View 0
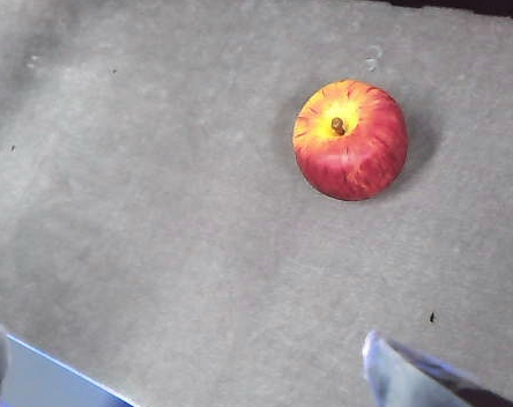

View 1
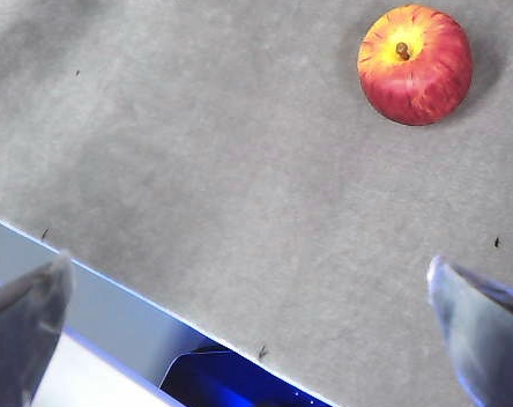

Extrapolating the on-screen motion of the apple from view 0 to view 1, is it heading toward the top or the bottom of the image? The top.
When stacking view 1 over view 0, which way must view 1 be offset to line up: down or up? Down.
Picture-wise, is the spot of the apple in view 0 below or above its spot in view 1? Below.
